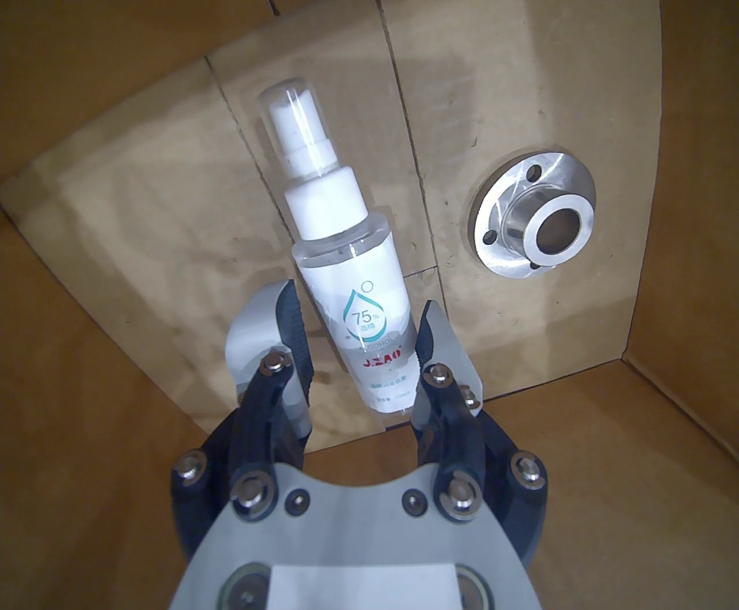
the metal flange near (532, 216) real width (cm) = 6.4
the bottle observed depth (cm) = 10.3
